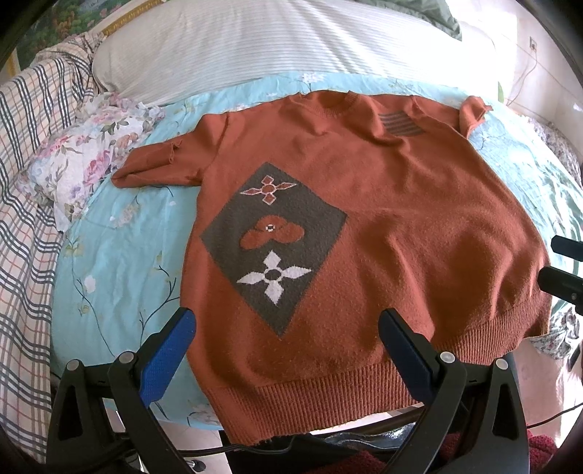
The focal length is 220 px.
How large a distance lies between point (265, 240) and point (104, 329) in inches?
9.70

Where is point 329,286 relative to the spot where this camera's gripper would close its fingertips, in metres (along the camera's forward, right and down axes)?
(0.081, 0.042, 0.004)

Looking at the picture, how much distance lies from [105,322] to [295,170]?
1.136 feet

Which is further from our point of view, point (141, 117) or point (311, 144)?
point (141, 117)

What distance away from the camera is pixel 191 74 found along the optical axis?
0.46 m

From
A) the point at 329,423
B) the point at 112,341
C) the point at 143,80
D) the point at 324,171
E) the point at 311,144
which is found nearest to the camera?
the point at 329,423

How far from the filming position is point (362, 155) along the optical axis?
33.1 centimetres

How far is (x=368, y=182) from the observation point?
0.29m

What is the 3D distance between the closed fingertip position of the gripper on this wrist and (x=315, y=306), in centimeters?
7.8

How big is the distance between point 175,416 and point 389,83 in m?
0.82

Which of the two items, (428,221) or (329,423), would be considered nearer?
(329,423)

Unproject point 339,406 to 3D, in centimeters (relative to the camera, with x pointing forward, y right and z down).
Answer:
(15.9, 4.7, 14.2)

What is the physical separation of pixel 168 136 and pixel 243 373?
1.693ft

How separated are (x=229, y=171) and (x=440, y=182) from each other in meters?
0.32

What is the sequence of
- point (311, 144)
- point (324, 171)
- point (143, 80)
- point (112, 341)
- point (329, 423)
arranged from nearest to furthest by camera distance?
point (329, 423) → point (112, 341) → point (324, 171) → point (311, 144) → point (143, 80)

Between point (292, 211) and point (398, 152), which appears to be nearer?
point (292, 211)

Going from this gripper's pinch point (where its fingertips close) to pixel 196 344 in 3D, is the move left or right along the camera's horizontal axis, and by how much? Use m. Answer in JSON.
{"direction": "left", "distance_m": 0.089}

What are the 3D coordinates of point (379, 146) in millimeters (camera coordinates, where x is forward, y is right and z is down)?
(347, 163, -176)

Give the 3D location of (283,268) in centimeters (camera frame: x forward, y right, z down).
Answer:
(22.7, -0.3, 2.3)

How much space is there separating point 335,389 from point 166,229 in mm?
290

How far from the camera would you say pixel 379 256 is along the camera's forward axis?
22.0 centimetres

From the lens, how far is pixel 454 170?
265 millimetres

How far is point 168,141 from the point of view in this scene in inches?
16.54

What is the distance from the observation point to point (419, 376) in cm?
6.2

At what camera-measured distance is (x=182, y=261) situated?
0.839ft

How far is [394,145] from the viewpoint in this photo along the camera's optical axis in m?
0.34

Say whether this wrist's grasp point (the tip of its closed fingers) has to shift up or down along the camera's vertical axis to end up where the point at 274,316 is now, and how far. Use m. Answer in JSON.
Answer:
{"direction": "down", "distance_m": 0.031}
